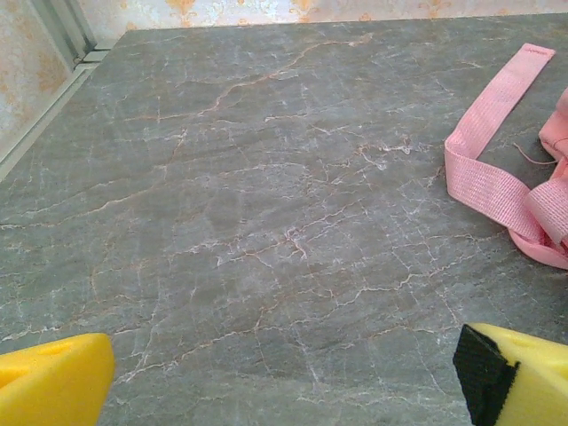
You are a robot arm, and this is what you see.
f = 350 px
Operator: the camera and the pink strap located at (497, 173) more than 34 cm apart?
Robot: No.
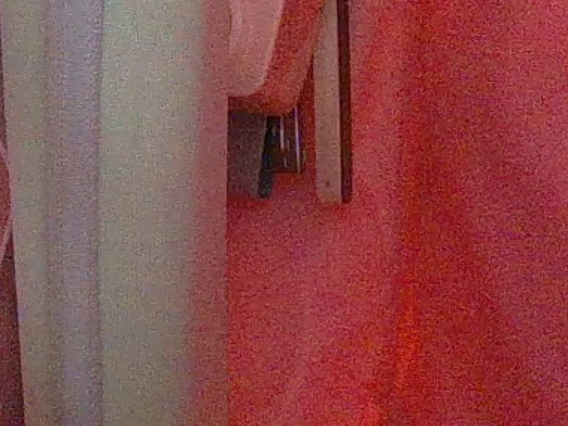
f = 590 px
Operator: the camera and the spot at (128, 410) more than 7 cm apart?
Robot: Yes.
